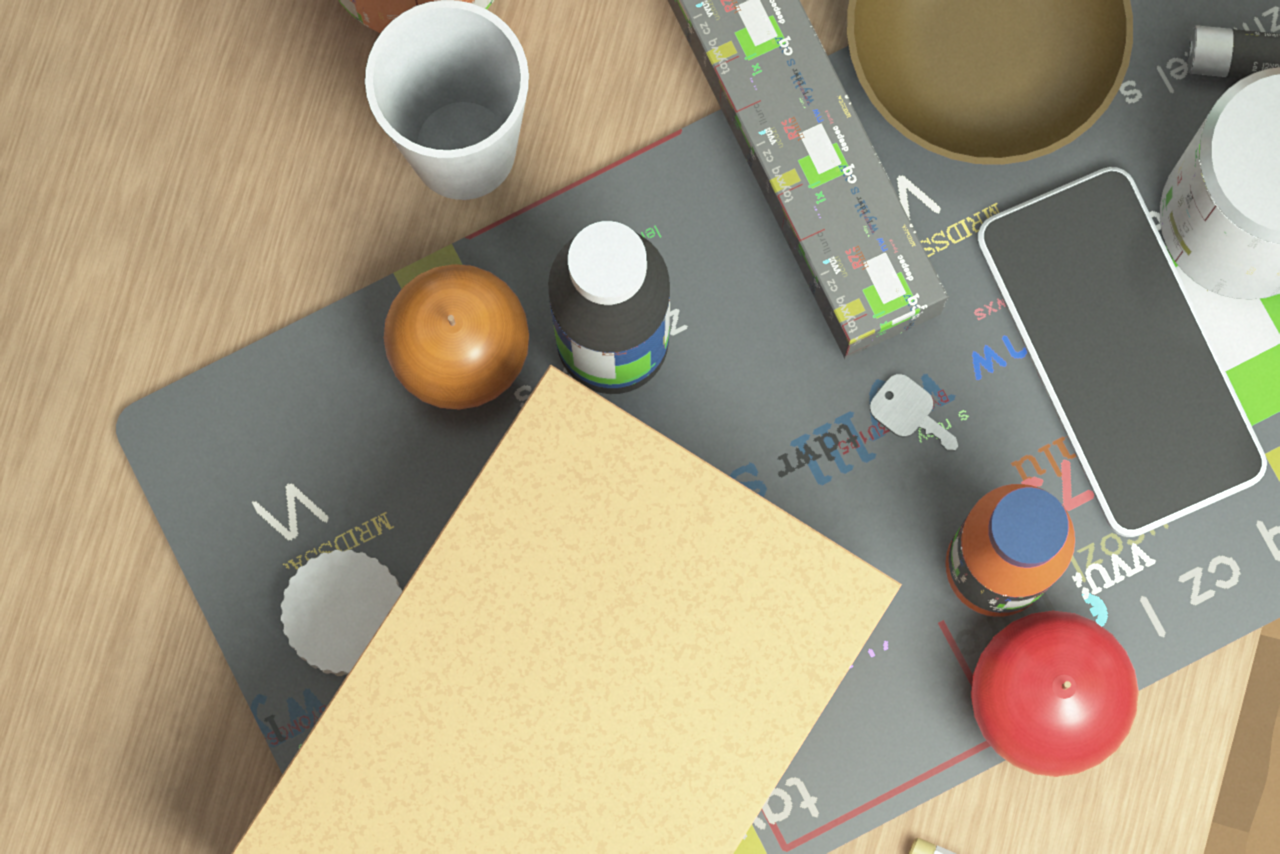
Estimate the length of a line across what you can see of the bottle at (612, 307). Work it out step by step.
Real span ≈ 4.7 cm
Opposite edges: (551, 307), (669, 307)
Span in the image = 669 - 551 = 118 px
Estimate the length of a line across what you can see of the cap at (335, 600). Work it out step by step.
Real span ≈ 5.0 cm
Opposite edges: (300, 656), (365, 555)
Span in the image = √((365 - 300)² + (656 - 555)²) = 120 px
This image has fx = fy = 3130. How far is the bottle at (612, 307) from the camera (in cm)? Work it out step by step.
Distance from the camera = focal length × real span / span in the image = 3130 × 4.7 / 118 = 124.7 cm
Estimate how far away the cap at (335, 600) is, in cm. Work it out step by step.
Distance from the camera = focal length × real span / span in the image = 3130 × 5.0 / 120 = 130.4 cm
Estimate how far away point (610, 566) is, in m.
1.25
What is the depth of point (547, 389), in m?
1.26
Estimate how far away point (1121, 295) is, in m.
1.35
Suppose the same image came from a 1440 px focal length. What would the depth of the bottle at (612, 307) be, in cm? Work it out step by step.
Distance from the camera = focal length × real span / span in the image = 1440 × 4.7 / 118 = 57.4 cm
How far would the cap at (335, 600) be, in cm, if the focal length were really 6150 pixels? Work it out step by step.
Distance from the camera = focal length × real span / span in the image = 6150 × 5.0 / 120 = 256.2 cm
